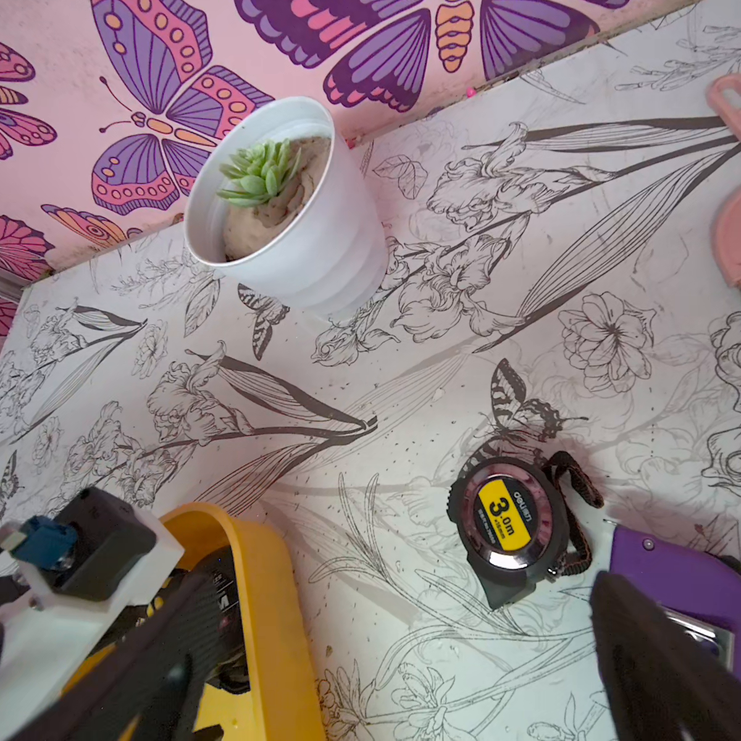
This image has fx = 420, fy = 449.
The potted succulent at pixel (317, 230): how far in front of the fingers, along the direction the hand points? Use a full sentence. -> Moving straight along its axis, the tool tip reaches the level of the potted succulent at pixel (317, 230) after 20.4cm.
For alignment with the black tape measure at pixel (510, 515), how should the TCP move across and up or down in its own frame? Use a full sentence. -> The sideways and vertical offset from the gripper's axis to the black tape measure at pixel (510, 515) is 5.4cm to the right and 7.5cm down.
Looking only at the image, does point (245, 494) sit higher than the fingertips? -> Yes.
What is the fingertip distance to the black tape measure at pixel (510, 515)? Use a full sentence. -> The separation between the fingertips and the black tape measure at pixel (510, 515) measures 13.6cm.
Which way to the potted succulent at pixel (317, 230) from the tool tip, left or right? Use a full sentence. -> In this image, the potted succulent at pixel (317, 230) sits on the gripper's left.
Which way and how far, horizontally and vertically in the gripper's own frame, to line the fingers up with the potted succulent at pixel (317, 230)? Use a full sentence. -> To center the potted succulent at pixel (317, 230) on the tool axis, the gripper moves 5.6cm to the left and 4.1cm up.
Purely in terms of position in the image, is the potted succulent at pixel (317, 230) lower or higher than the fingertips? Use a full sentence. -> The potted succulent at pixel (317, 230) is higher in the image.
